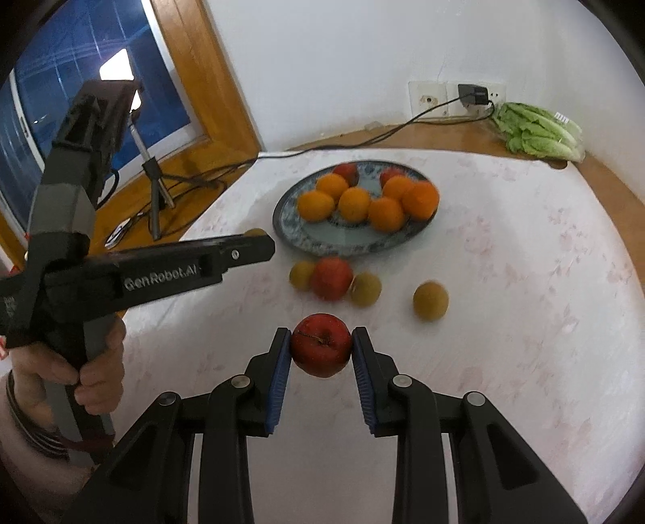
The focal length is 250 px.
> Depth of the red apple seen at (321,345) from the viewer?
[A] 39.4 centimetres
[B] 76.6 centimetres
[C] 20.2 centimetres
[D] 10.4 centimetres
D
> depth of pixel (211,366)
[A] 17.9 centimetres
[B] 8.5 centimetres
A
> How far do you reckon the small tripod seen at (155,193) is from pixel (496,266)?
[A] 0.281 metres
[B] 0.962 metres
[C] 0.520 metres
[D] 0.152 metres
C
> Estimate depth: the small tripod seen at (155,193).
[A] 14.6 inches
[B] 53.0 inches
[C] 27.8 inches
A
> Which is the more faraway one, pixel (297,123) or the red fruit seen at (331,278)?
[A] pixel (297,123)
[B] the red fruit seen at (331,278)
A
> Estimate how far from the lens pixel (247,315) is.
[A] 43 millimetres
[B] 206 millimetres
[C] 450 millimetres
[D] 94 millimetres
B
